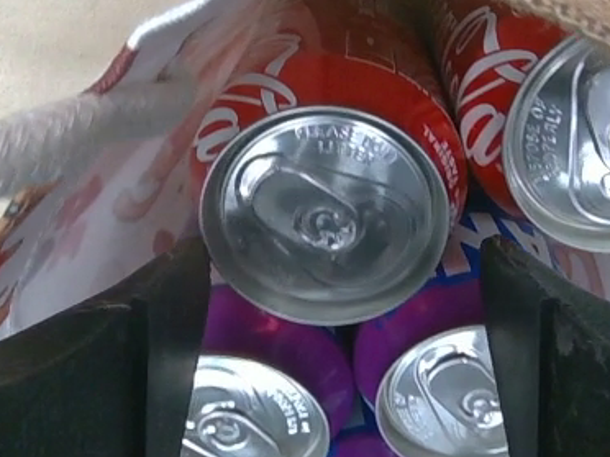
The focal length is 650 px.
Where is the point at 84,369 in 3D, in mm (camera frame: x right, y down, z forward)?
(-28, 18, 84)

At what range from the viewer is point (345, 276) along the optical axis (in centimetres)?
14.5

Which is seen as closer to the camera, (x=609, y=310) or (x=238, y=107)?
(x=609, y=310)

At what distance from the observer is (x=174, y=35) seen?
9.0 centimetres

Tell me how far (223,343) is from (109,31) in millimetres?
136

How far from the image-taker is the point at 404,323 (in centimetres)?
16.1

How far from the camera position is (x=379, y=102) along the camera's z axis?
5.12 inches

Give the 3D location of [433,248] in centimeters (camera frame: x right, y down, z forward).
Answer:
(2.8, 0.4, 14.1)

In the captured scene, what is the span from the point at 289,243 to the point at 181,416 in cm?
4.1

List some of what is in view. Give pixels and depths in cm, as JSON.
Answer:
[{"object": "red cola can", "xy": [332, 199], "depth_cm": 13.6}]

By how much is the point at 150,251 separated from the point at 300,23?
0.098 m

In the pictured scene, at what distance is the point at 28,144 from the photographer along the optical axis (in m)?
0.083

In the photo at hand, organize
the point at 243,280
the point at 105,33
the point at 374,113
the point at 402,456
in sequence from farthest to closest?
the point at 105,33 → the point at 402,456 → the point at 243,280 → the point at 374,113

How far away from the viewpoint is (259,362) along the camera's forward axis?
163 millimetres

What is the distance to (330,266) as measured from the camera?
144 millimetres

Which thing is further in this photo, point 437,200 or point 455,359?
point 455,359

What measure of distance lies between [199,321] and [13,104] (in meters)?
0.161

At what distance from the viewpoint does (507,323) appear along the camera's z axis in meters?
0.126
